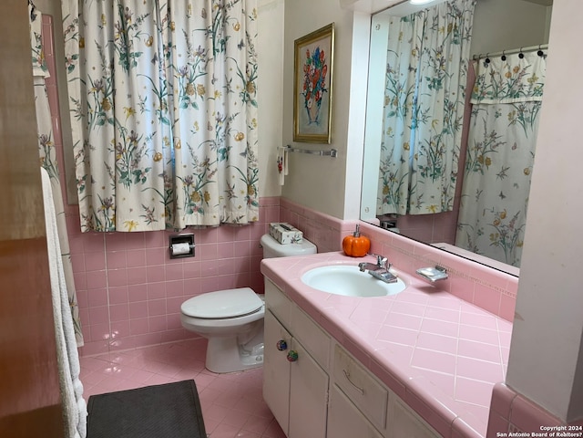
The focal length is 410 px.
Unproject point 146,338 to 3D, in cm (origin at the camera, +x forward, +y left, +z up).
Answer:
(268, 94, -77)

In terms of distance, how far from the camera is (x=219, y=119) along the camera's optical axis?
252 centimetres

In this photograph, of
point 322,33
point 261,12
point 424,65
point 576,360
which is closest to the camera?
point 576,360

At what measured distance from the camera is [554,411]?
2.11ft

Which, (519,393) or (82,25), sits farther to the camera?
(82,25)

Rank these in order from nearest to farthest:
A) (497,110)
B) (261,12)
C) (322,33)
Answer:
(497,110)
(322,33)
(261,12)

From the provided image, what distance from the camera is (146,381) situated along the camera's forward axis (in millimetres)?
2332

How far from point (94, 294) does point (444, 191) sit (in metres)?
2.08

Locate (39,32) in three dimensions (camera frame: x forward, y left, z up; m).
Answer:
(2.10, 1.28, 0.95)

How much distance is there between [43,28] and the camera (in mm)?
2172

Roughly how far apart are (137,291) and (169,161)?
0.84 meters

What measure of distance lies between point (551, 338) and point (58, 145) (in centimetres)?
247

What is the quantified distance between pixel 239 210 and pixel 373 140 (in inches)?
39.1

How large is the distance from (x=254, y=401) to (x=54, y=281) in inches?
54.5

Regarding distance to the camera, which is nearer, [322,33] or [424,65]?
[424,65]

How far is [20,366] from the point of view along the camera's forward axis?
468 millimetres

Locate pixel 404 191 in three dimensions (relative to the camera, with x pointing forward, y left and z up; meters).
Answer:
(1.97, -0.54, 0.13)

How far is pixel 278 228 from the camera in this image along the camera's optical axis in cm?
250

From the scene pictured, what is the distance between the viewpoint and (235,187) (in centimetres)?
261

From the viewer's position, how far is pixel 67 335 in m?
1.27

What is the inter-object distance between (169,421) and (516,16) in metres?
2.22

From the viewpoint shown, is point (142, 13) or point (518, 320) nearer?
point (518, 320)

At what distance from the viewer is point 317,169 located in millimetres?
2361
